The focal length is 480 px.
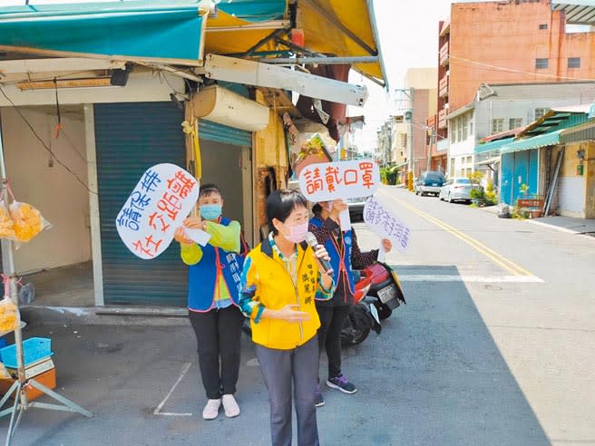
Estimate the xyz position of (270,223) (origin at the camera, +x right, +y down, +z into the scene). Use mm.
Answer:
(-159, 3, 2842)

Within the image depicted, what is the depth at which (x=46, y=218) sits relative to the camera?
7762 millimetres

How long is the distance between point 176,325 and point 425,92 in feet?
199

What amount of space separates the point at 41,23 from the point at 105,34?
0.46m

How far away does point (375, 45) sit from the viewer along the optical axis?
480 centimetres

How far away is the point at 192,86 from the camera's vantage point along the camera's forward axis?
16.7 ft

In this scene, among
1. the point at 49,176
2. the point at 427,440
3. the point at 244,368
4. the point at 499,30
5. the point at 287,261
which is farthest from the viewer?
the point at 499,30

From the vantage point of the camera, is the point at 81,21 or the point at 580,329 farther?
the point at 580,329

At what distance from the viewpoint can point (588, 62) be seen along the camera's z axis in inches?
1544

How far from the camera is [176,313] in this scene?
5.57 meters

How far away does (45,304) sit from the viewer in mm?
5984

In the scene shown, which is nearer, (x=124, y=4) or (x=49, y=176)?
(x=124, y=4)

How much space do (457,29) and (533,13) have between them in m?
5.88

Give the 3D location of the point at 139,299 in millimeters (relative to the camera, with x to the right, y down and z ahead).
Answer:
(-1900, 920, 5738)

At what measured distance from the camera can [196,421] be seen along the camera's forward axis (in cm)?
356

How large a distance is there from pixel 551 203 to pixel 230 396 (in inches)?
686

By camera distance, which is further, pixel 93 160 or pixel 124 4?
pixel 93 160

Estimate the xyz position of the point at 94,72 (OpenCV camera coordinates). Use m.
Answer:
(-1.99, -1.47, 4.68)

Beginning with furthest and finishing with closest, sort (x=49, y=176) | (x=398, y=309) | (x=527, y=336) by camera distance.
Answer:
(x=49, y=176) → (x=398, y=309) → (x=527, y=336)

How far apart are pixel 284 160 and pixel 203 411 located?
595cm

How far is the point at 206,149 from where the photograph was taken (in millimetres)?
8602

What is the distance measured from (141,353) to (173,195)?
2.36 meters

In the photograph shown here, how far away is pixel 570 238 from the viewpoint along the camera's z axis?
1250 centimetres
